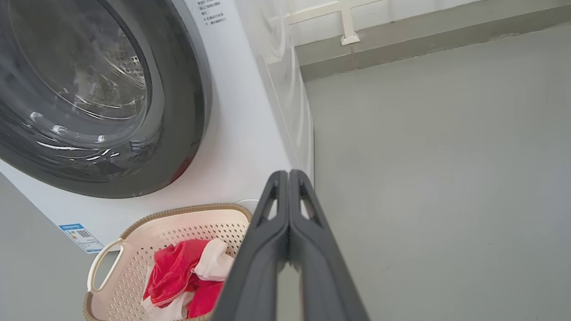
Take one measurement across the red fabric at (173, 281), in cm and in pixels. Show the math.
True size ≈ 11.2 cm
Edges: (167, 304), (184, 241)
Size in the image = sqrt((184 - 167)^2 + (304 - 241)^2) = 65 px
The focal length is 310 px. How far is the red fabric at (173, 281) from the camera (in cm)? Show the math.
Distance from the camera = focal length * true size / size in the image = 310 * 11.2 / 65 = 53.4 cm
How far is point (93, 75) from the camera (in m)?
0.532
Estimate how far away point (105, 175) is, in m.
0.579
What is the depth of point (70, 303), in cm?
73.8
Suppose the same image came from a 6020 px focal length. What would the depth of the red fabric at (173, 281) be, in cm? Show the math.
Distance from the camera = focal length * true size / size in the image = 6020 * 11.2 / 65 = 1037.3 cm
